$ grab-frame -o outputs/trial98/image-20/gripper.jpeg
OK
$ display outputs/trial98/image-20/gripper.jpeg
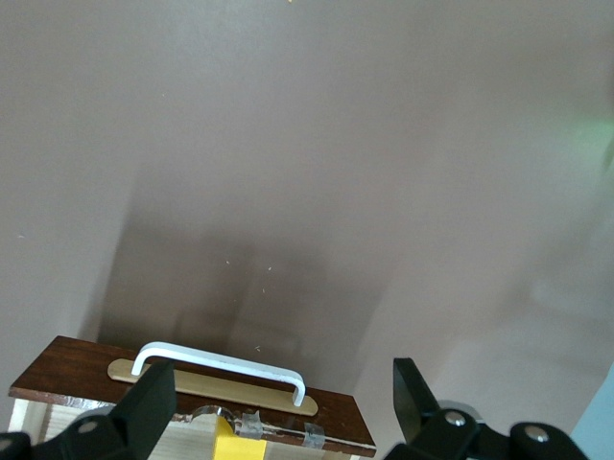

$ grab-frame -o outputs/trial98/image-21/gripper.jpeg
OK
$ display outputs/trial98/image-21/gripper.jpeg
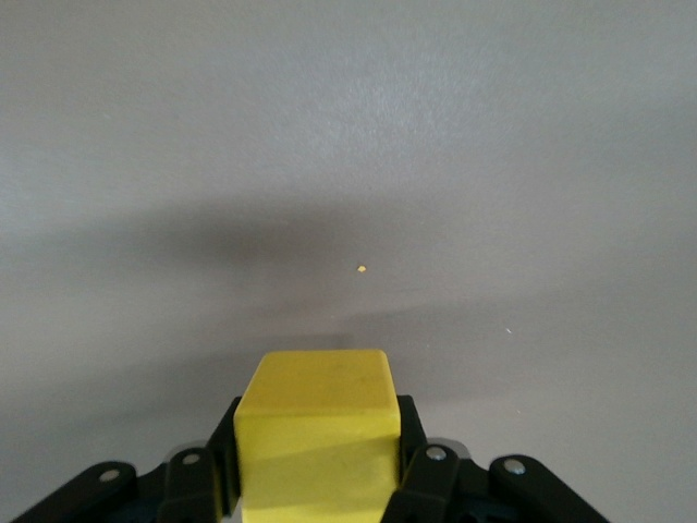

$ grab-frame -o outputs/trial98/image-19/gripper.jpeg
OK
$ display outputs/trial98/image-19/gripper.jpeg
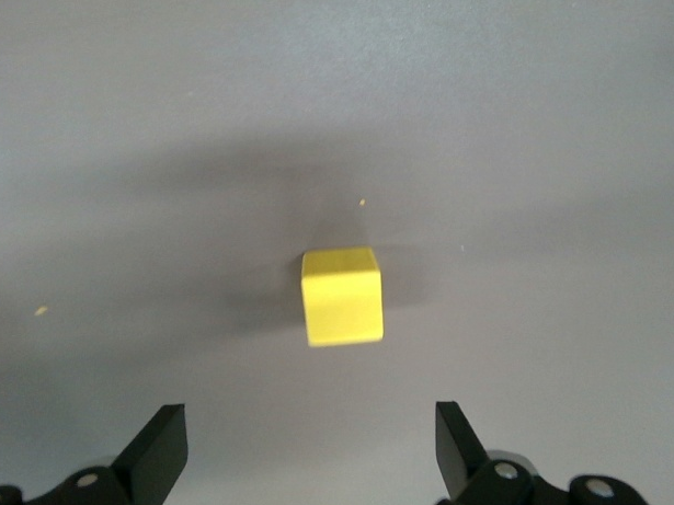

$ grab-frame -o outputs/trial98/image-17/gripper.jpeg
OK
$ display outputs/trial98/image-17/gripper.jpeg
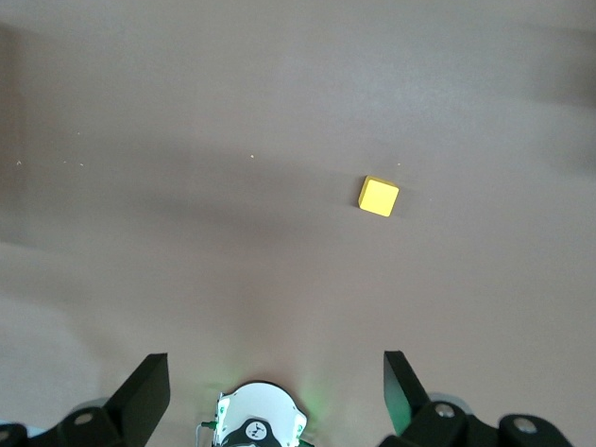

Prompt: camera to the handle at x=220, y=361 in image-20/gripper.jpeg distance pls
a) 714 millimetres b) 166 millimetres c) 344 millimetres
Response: c) 344 millimetres

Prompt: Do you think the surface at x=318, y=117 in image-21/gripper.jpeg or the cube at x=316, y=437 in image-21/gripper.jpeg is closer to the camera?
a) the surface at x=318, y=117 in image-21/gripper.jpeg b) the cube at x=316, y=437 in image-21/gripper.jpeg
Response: b) the cube at x=316, y=437 in image-21/gripper.jpeg

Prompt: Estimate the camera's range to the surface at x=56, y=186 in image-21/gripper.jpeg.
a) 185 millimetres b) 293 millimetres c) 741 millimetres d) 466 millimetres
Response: a) 185 millimetres

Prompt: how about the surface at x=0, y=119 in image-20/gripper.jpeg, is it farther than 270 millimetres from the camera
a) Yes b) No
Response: a) Yes

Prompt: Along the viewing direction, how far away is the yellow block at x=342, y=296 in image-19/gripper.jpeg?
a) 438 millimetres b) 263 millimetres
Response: b) 263 millimetres

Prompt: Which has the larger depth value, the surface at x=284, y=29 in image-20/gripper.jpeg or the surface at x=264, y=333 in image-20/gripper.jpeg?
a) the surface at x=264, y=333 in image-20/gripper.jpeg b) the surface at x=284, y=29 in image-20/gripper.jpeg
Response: a) the surface at x=264, y=333 in image-20/gripper.jpeg

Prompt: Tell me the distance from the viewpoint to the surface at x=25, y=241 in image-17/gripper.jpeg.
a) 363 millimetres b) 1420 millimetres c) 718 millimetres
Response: c) 718 millimetres

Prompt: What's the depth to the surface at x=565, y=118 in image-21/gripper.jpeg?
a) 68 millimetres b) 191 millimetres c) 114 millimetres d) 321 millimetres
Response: b) 191 millimetres

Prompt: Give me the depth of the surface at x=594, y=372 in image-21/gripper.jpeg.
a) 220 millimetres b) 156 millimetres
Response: a) 220 millimetres

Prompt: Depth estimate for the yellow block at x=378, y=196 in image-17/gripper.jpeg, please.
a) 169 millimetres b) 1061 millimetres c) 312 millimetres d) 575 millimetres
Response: d) 575 millimetres

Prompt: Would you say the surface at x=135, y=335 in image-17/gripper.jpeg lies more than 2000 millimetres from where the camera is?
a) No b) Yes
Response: a) No

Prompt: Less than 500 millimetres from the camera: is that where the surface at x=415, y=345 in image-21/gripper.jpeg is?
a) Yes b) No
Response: a) Yes

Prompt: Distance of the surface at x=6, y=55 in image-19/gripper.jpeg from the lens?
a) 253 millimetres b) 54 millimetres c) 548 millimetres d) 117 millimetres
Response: a) 253 millimetres

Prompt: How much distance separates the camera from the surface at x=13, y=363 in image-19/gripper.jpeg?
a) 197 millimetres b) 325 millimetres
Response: b) 325 millimetres

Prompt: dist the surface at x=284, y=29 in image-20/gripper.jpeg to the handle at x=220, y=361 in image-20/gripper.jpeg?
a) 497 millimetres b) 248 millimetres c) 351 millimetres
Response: c) 351 millimetres

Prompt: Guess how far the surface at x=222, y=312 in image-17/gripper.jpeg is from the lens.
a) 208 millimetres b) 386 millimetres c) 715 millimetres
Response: c) 715 millimetres

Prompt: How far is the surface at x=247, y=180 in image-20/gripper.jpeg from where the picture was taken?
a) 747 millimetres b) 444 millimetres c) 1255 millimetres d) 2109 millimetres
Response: b) 444 millimetres

